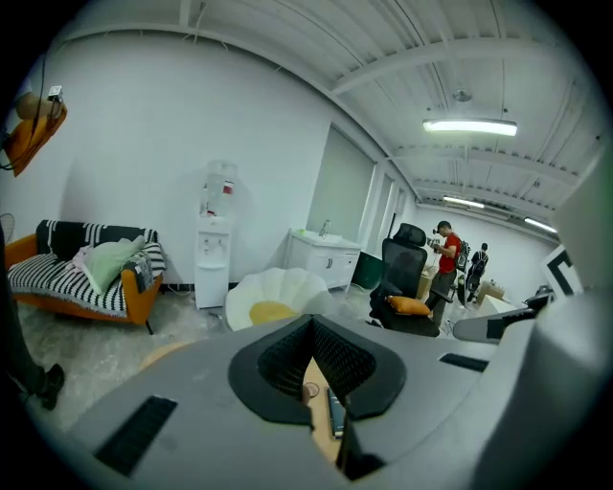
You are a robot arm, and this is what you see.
the spot at pixel (384, 127) range from camera (feet): 6.3
the spot at pixel (392, 306) camera range (feet): 3.6
the spot at pixel (383, 244) distance from viewpoint (feet): 4.0
the spot at pixel (287, 161) range from camera (feet): 4.9
spatial distance the spot at pixel (383, 244) to the spot at pixel (287, 161) (feet): 4.4
